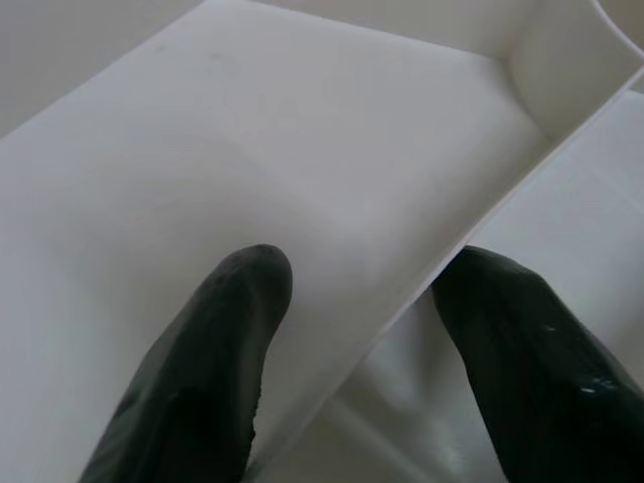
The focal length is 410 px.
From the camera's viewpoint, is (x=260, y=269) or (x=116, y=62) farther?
(x=116, y=62)

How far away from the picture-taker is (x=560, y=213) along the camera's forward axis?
0.115 metres

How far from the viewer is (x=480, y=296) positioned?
0.246 feet

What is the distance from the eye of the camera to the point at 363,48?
15.8cm

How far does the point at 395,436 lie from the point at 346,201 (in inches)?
2.63

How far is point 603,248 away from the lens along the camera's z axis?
110mm

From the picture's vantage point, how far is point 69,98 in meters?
0.166

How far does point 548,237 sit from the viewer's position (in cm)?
11.1

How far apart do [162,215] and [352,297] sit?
7.0 centimetres

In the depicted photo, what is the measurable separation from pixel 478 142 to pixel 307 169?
5.6 centimetres

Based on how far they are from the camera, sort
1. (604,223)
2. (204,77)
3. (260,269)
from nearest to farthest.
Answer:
1. (260,269)
2. (604,223)
3. (204,77)

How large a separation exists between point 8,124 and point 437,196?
0.528ft

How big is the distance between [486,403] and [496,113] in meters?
0.098

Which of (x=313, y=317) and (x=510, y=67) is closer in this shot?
(x=313, y=317)

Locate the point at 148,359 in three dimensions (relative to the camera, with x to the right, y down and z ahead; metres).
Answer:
(-0.028, 0.018, 0.063)

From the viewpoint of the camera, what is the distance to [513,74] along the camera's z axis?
13.9 cm

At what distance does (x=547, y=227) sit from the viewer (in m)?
0.113

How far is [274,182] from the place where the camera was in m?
0.134

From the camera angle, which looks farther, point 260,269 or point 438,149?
point 438,149

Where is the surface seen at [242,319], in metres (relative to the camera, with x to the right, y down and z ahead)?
(-0.014, 0.013, 0.070)

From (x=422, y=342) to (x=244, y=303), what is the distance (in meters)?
0.045

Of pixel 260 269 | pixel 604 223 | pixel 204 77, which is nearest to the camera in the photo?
pixel 260 269

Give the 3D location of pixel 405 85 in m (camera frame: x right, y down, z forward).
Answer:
(0.028, -0.057, 0.146)
